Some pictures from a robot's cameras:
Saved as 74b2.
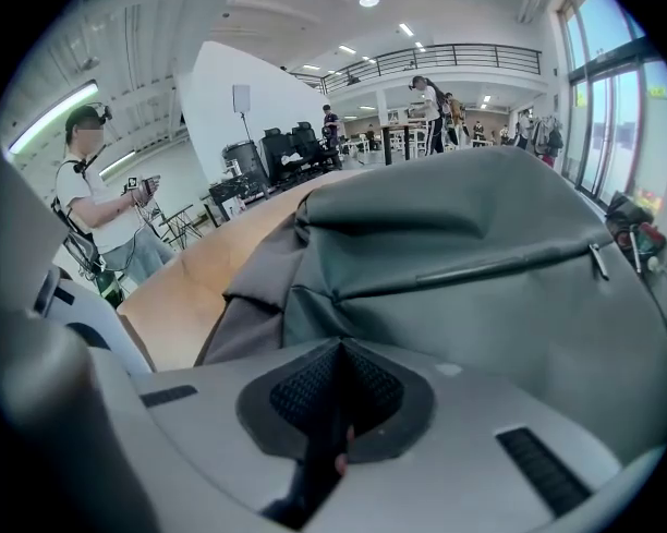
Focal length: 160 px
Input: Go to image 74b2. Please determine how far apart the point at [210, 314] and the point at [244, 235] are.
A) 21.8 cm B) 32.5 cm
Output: A
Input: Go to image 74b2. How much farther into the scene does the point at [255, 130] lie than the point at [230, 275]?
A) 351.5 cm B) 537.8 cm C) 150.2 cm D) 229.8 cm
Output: D
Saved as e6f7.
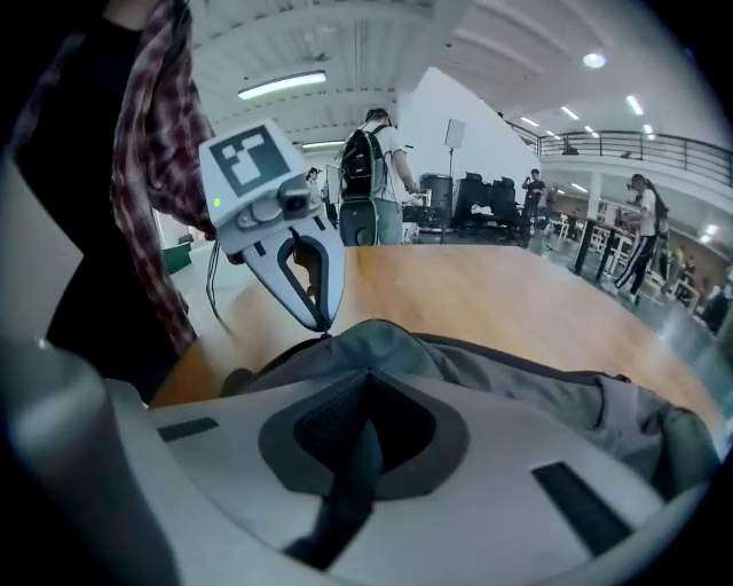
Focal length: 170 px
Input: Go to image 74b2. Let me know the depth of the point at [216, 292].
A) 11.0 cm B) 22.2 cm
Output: B
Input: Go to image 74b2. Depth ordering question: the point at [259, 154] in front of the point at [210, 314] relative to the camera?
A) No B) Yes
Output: A
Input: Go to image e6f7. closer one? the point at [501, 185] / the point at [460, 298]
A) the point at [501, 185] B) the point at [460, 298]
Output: B
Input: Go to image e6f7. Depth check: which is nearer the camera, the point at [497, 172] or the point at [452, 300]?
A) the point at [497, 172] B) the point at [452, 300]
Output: B
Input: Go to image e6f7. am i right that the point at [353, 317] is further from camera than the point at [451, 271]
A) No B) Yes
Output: A
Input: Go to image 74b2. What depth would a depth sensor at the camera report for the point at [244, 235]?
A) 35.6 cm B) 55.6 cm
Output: A
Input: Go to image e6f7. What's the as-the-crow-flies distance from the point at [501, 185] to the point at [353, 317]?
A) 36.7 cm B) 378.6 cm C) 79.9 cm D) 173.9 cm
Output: B
